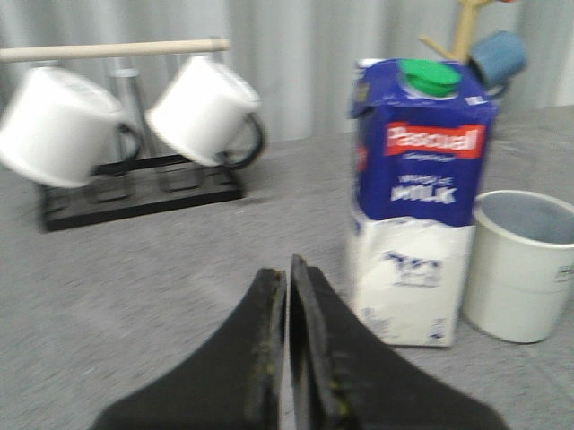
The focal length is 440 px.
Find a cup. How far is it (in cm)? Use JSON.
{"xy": [521, 269], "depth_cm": 31.1}
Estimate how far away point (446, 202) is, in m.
0.278
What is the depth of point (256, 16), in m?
0.637
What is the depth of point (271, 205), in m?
0.529
